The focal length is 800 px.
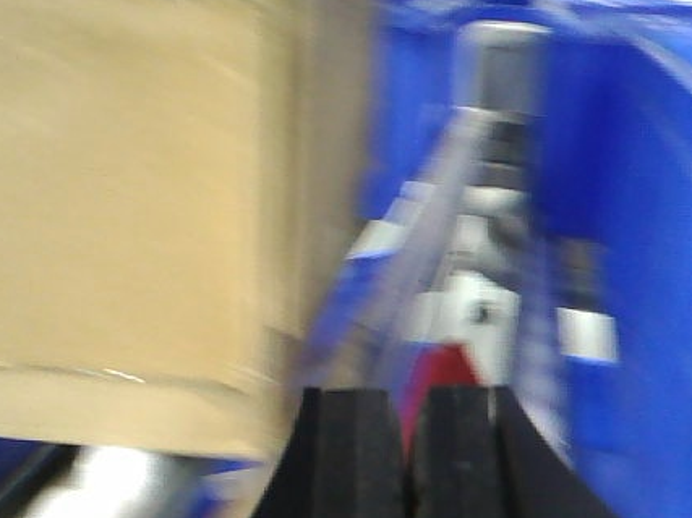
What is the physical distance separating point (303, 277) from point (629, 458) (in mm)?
167

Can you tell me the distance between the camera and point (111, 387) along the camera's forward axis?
32.0 cm

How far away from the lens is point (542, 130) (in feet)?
2.103

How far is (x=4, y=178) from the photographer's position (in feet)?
0.998

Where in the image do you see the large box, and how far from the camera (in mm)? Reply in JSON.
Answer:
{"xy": [98, 174], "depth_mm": 295}

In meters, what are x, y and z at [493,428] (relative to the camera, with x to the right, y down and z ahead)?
(0.018, 0.021, 0.097)

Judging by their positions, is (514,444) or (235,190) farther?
(235,190)

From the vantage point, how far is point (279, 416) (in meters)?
0.318

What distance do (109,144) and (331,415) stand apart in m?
0.215

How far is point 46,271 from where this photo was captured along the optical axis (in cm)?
31.1

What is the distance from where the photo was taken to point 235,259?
0.967ft

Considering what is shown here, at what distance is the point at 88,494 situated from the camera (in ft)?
1.137

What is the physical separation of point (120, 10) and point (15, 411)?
16.5cm

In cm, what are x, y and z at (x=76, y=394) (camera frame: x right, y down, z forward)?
(-10.4, 5.2, 32.4)

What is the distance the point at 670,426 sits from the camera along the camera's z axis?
288 millimetres

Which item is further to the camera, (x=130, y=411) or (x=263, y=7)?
(x=130, y=411)

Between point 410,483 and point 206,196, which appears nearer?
point 410,483

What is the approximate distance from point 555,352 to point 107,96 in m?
0.275
